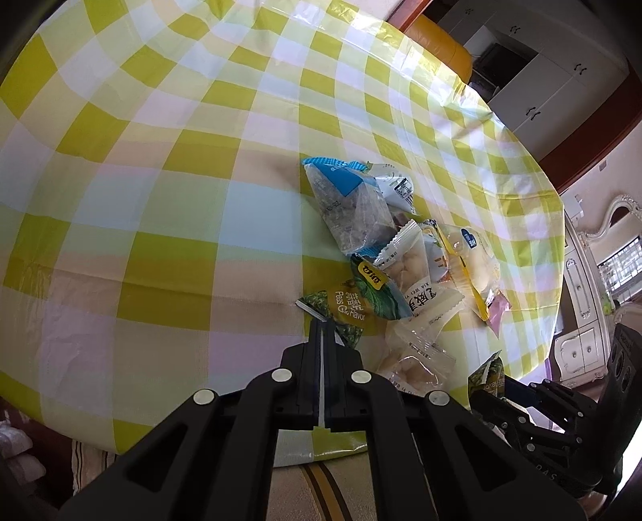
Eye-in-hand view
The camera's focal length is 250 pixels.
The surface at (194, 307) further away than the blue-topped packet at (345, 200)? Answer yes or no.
no
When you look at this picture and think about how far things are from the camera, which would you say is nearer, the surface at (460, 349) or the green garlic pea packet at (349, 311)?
Should be the green garlic pea packet at (349, 311).
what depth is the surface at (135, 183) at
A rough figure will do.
Maybe 13 cm.
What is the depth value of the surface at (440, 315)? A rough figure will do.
Its depth is about 15 cm.
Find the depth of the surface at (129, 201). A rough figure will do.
Roughly 13 cm from the viewpoint.
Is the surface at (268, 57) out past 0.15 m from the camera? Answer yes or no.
yes
